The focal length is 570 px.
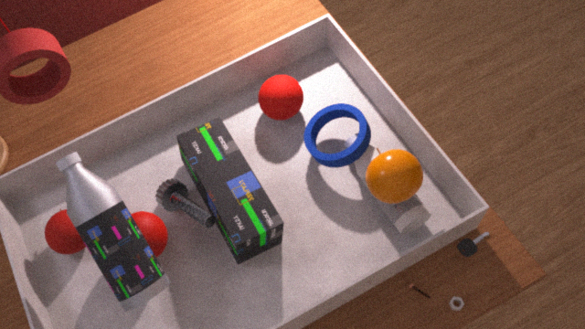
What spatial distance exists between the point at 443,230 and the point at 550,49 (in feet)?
3.931

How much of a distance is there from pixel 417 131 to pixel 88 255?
52.2cm

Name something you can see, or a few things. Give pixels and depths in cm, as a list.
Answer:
- bolt (177, 198): 83.5 cm
- box (230, 190): 80.3 cm
- bottle (111, 236): 70.8 cm

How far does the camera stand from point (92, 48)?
1.037m

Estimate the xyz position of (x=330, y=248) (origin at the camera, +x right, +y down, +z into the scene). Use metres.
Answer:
(0.054, 0.120, 0.835)

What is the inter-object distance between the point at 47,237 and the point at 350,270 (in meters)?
0.436

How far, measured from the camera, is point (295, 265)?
2.707 feet

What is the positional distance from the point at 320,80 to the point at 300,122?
89 millimetres

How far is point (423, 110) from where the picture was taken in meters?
1.664

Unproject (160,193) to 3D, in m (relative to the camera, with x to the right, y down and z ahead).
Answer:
(-0.195, 0.043, 0.838)

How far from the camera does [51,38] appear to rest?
2.651ft

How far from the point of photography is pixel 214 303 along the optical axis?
80.5cm

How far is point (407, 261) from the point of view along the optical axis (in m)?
0.789

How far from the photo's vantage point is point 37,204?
89.1 cm

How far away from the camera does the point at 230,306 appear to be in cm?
80.2
